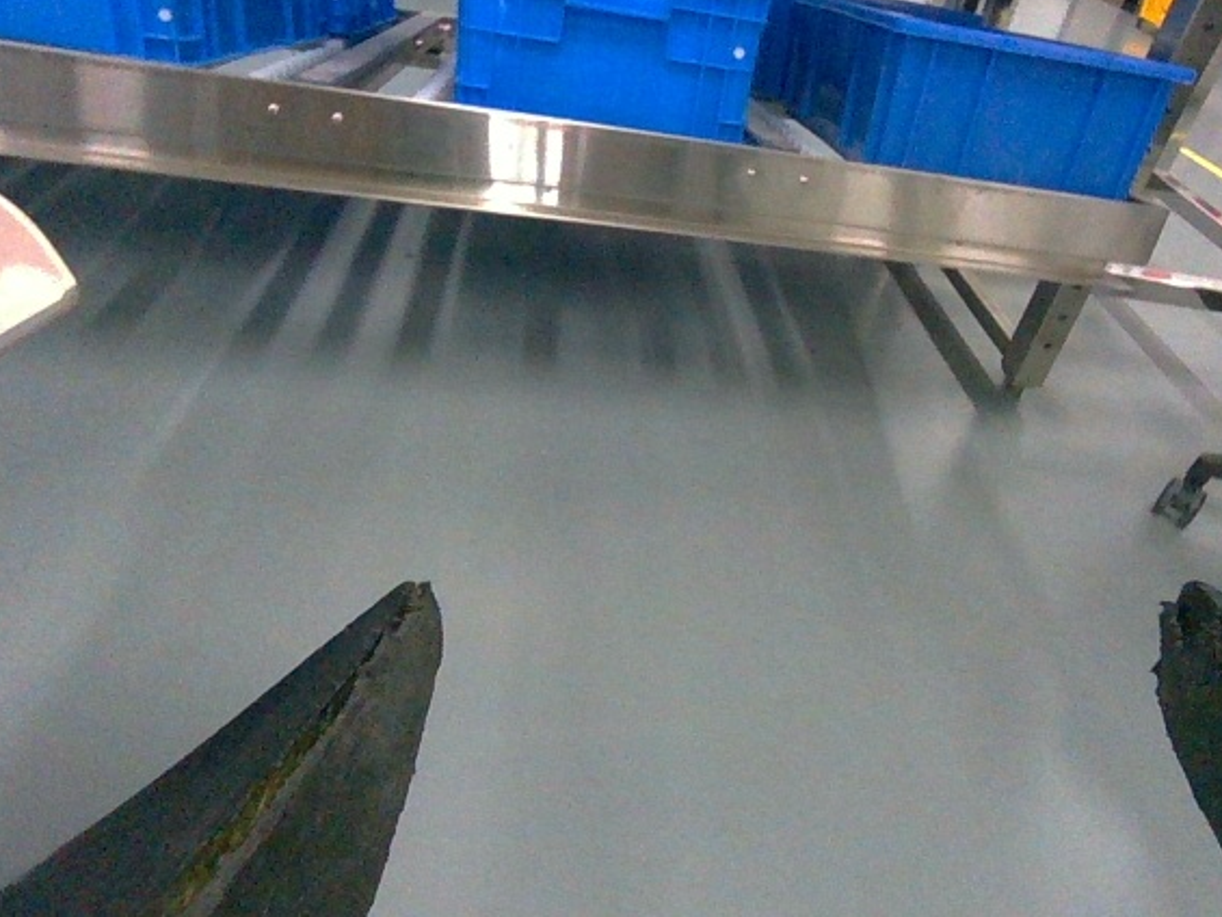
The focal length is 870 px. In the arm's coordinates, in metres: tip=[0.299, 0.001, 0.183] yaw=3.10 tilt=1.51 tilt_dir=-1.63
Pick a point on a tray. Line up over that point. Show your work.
Tray: at (14, 269)
Where the gripper would land: below the image
Offset right in the image ≈ -0.221 m
Offset up in the image ≈ 0.186 m
Image right, in the arm's axes = (cos(yaw), sin(yaw)) = (cos(3.10), sin(3.10)) = (-0.999, 0.042)
Image up, in the arm's axes = (-sin(yaw), cos(yaw)) = (-0.042, -0.999)
Move = offset right × image right + offset up × image up = -0.221 × (-0.999, 0.042) + 0.186 × (-0.042, -0.999) = (0.213, -0.195) m
Target = tip + move = (0.299, 0.001) + (0.213, -0.195) = (0.512, -0.194) m
Distance to move = √(0.213² + (-0.195)²) = 0.289 m
Lined up before moving (within 0.02 m)? 0.289 ≥ 0.02, so no
